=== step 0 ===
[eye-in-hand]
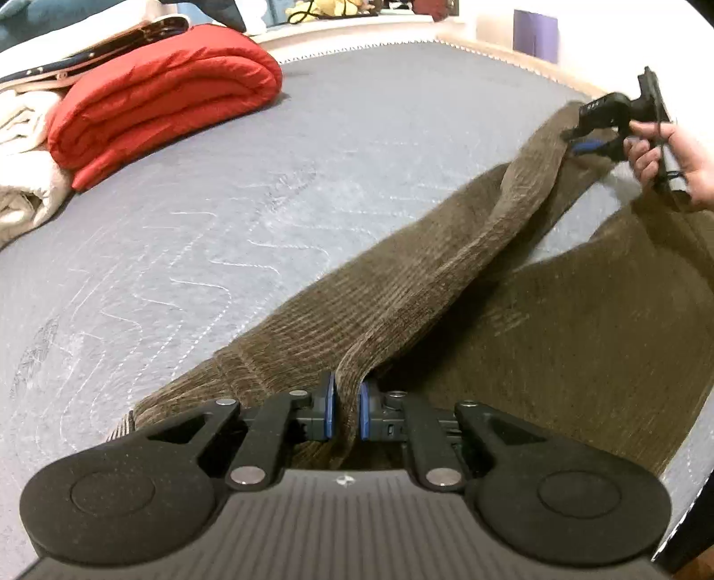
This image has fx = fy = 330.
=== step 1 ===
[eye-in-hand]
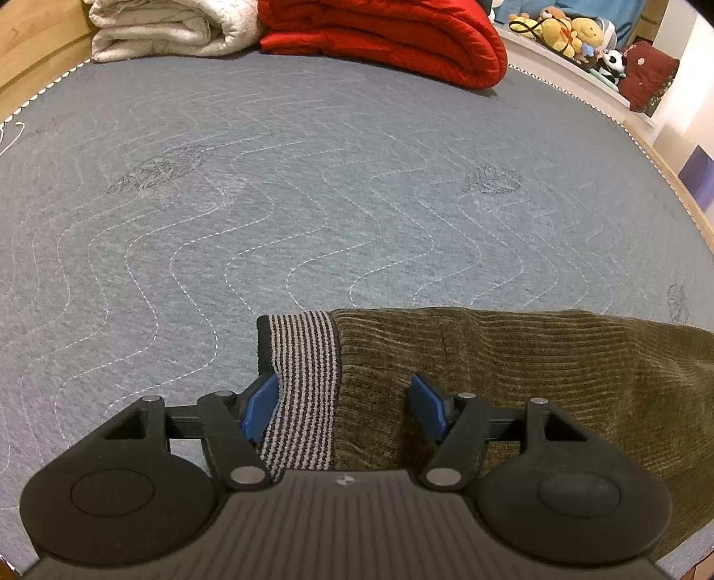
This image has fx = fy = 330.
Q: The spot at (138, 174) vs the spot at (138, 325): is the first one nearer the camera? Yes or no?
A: no
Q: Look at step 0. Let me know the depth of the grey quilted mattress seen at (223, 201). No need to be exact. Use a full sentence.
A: The distance from the camera to the grey quilted mattress seen at (223, 201) is 17 inches.
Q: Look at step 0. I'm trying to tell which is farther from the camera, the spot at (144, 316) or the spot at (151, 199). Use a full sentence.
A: In terms of distance to the camera, between the spot at (144, 316) and the spot at (151, 199) the larger belongs to the spot at (151, 199).
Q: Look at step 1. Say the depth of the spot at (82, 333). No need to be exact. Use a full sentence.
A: Along the camera's viewing axis, the spot at (82, 333) is 8 inches out.
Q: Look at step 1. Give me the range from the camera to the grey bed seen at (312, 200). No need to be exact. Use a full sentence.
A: The grey bed seen at (312, 200) lies at roughly 13 inches from the camera.
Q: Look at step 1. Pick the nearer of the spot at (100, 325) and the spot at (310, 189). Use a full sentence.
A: The spot at (100, 325) and the spot at (310, 189) differ in depth, and the closer of them is the spot at (100, 325).
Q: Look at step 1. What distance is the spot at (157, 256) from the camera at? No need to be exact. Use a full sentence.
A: The range from the camera to the spot at (157, 256) is 11 inches.
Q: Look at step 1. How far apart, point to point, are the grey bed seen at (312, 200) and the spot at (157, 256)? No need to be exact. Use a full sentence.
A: Taking depth into account, the grey bed seen at (312, 200) and the spot at (157, 256) are 6 inches apart.
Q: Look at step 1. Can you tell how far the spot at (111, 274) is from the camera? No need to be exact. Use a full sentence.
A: From where the picture was taken, the spot at (111, 274) is about 10 inches away.
